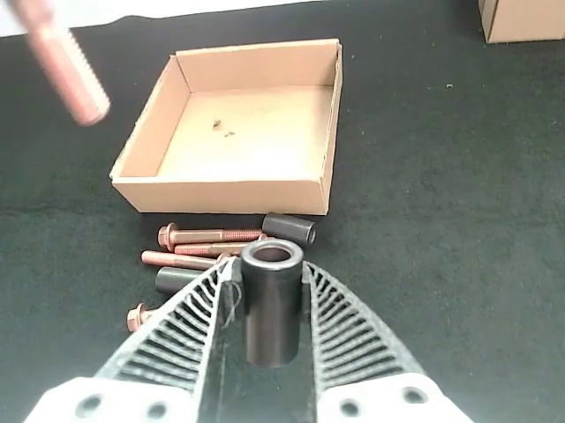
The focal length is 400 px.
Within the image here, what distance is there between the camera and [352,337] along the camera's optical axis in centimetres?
9.8

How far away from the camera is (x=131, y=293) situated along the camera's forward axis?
296 millimetres

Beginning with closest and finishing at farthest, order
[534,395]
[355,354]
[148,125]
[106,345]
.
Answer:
[355,354] → [534,395] → [106,345] → [148,125]

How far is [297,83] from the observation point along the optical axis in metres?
0.390

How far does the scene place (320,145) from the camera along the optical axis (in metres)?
0.339

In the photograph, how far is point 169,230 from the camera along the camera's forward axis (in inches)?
11.78

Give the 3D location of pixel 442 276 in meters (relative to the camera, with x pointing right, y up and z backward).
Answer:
(0.103, -0.044, -0.252)

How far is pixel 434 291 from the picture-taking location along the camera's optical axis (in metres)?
0.248

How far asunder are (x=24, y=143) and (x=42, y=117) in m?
0.040

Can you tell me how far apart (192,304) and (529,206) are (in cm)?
25.0

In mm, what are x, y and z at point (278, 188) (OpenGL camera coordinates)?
(0, 12, -277)

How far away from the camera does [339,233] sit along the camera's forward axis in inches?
11.27

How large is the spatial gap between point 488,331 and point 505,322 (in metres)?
0.012

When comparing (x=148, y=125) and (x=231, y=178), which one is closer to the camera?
(x=231, y=178)

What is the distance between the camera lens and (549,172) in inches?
10.98

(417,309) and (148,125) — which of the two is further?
(148,125)

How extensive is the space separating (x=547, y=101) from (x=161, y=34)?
0.430 meters

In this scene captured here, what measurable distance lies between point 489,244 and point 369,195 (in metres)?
0.086

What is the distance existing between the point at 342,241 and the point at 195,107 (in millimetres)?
215

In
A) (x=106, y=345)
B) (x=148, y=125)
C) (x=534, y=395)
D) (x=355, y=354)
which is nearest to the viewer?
(x=355, y=354)

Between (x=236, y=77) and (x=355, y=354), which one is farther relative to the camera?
(x=236, y=77)

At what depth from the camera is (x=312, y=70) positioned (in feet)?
1.239

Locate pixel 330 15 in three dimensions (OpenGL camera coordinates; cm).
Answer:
(5.9, 21.8, -46.0)
